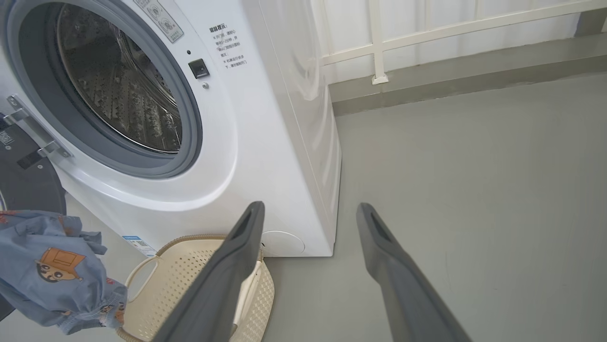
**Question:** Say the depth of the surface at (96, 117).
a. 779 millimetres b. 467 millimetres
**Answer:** b.

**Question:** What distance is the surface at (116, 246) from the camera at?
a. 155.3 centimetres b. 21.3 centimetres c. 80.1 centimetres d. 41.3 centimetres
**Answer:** c.

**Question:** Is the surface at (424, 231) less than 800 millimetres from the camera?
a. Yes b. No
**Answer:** a.

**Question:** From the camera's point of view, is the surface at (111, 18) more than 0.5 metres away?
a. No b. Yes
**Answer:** a.

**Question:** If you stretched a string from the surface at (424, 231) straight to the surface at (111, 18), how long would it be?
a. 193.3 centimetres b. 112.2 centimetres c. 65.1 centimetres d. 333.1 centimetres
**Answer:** c.

